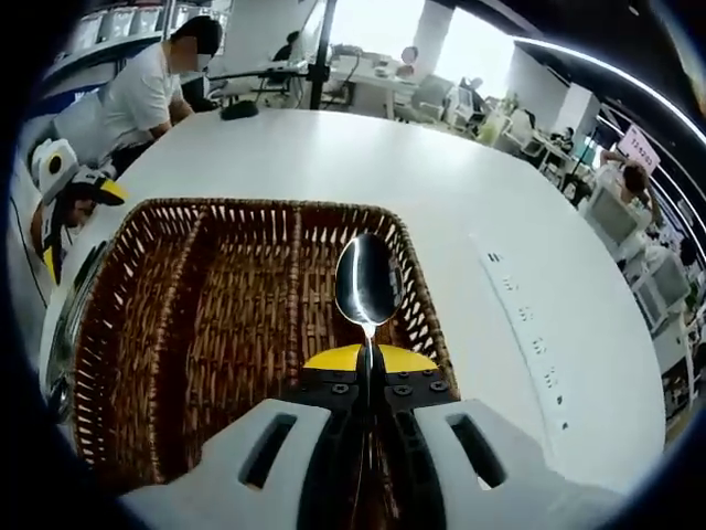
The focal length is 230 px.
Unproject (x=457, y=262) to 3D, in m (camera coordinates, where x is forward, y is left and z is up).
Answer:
(0.243, -0.100, -0.018)

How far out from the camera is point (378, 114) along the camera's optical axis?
2230 mm

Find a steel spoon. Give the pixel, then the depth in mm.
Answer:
[367,282], 132 mm

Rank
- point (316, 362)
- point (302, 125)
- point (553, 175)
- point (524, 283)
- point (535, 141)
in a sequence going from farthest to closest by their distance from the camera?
point (553, 175) > point (535, 141) > point (302, 125) > point (524, 283) > point (316, 362)

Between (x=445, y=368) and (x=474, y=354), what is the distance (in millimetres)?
82

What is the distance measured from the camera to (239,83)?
232.0cm

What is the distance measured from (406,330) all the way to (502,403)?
4.46 inches

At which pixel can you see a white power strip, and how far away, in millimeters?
(527, 331), 193 millimeters

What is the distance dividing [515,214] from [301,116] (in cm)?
51.0

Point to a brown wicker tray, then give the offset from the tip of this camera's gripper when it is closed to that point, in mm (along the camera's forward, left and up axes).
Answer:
(254, 208), offset (44, 101, 86)

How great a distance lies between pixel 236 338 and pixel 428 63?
14.158ft

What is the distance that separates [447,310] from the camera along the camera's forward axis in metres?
0.20

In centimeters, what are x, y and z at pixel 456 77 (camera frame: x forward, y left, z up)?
(308.8, -158.9, 295.7)

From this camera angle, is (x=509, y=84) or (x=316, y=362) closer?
(x=316, y=362)

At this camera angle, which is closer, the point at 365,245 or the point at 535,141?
the point at 365,245

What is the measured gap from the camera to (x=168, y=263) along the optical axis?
160 millimetres

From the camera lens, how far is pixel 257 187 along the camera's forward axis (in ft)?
0.87

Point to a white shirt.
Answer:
(143, 94)

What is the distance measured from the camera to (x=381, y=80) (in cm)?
167.5

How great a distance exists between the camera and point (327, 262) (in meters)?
0.20

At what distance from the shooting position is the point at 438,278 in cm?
22.1
